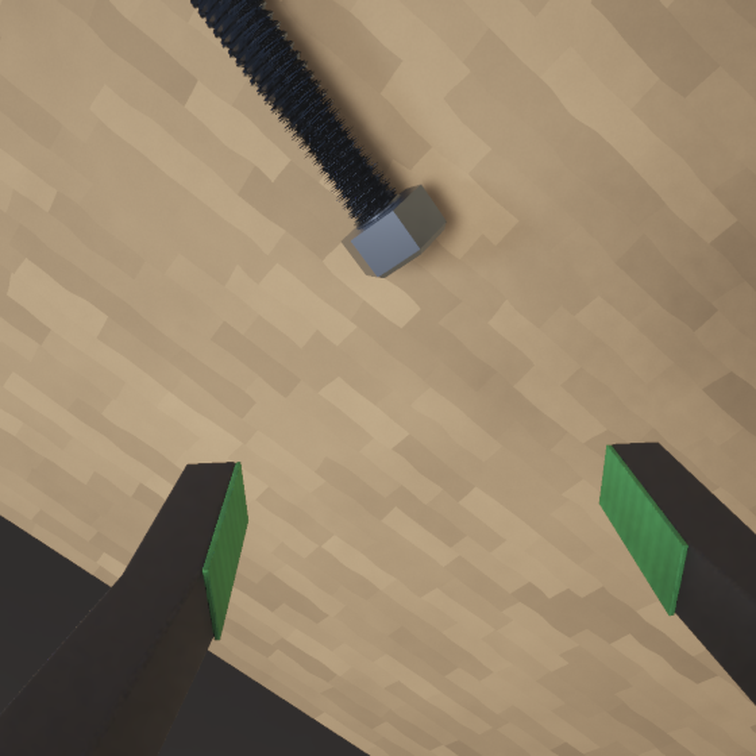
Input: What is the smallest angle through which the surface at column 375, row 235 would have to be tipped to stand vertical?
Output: 89 degrees
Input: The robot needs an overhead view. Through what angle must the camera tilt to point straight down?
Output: 31 degrees
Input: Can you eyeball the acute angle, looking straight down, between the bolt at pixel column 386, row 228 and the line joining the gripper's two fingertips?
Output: 54 degrees
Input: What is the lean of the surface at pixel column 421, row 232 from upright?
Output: 30 degrees
